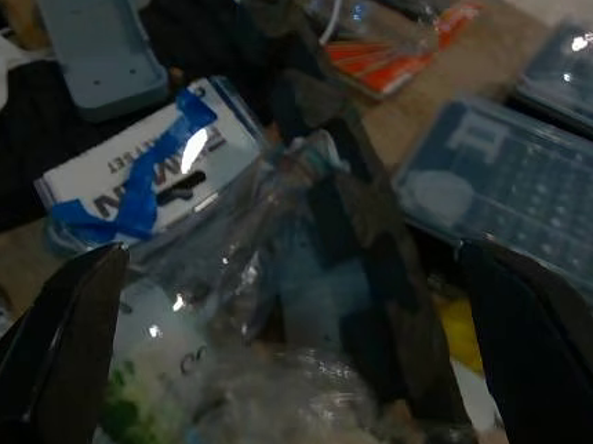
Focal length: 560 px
Q: Checking: how far is point (35,111) from my camera right now?
A: roughly 26.6 centimeters
Q: Tell me the distance between point (173,192) and point (189,440).
A: roughly 12.0 centimeters
Q: Distance from point (33,105) to point (330,153)?
A: roughly 15.3 centimeters
Q: Which one is more in the foreground, point (88,33) or point (173,192)?
A: point (173,192)
Q: In terms of depth, which comes first from the camera: point (330,153) or point (189,440)?
A: point (189,440)
Q: What distance is point (14,0) from the camera at?
A: roughly 35.3 centimeters
Q: Let me know the depth of point (33,105).
A: roughly 26.8 centimeters
Q: how far is point (14,0) from point (35,111) in real life
A: roughly 14.1 centimeters
